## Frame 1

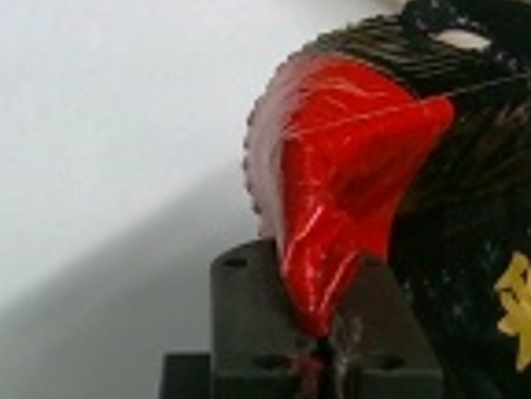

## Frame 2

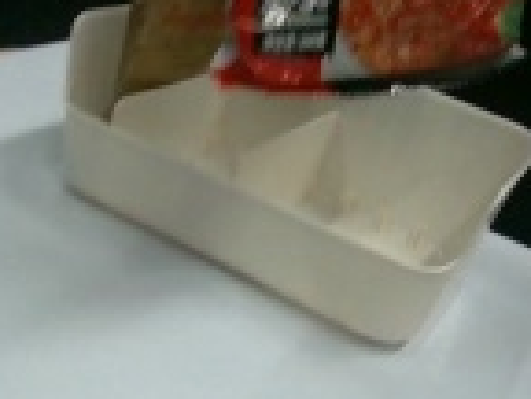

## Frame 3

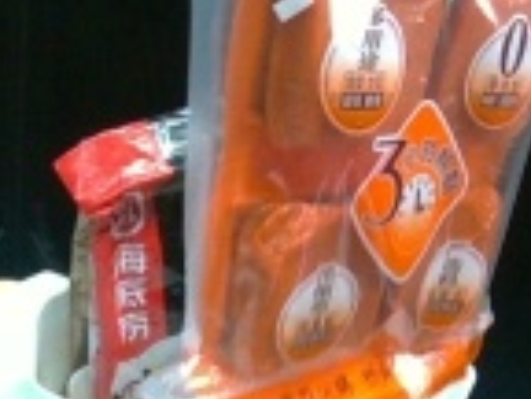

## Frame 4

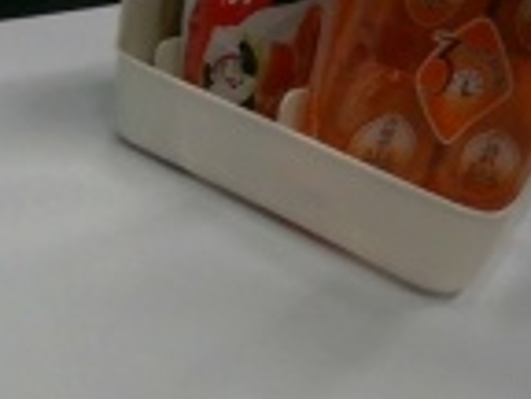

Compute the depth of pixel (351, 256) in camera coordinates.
15.8 inches
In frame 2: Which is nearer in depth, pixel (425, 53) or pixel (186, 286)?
pixel (425, 53)
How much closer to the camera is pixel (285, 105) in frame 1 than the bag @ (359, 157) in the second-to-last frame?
6.3 inches
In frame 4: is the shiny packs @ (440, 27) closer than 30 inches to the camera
yep
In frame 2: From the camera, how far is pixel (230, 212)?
15.5 inches
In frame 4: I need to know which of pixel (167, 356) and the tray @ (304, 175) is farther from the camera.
the tray @ (304, 175)
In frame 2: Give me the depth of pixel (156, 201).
16.3 inches
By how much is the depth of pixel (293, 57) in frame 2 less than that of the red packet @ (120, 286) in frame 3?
4.6 inches
